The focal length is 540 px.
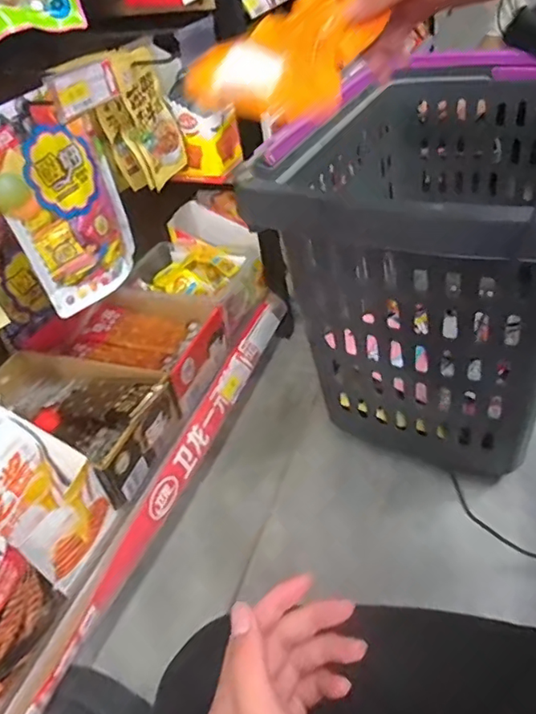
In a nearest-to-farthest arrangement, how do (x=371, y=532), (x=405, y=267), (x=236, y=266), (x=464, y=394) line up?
1. (x=405, y=267)
2. (x=464, y=394)
3. (x=371, y=532)
4. (x=236, y=266)

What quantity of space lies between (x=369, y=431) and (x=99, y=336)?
1.456ft

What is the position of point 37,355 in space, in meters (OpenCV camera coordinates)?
(-0.333, -0.006, 0.817)

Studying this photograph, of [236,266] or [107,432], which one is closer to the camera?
[107,432]

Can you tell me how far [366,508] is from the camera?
2.622 ft

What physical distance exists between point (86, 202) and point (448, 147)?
2.176 feet

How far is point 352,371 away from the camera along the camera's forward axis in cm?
74.2

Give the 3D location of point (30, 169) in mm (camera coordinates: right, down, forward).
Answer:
(-270, -215, 615)

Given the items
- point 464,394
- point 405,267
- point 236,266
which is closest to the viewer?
point 405,267

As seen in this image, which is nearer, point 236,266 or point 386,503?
point 386,503

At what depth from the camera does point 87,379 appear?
0.775 meters

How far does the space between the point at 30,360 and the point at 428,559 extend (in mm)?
631

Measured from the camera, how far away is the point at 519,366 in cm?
61.4

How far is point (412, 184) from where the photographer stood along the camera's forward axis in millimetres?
1024

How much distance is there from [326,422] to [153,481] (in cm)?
27.0

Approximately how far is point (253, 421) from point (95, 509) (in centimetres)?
32.6

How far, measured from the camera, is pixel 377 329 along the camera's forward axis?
2.114ft

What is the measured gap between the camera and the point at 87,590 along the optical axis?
2.108 ft

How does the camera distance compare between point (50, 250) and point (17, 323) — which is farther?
point (17, 323)

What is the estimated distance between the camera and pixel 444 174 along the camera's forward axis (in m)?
0.990

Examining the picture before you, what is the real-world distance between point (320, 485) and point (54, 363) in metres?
0.423

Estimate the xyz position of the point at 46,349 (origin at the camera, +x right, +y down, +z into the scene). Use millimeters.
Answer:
(-336, -16, 858)

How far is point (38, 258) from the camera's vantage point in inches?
25.99
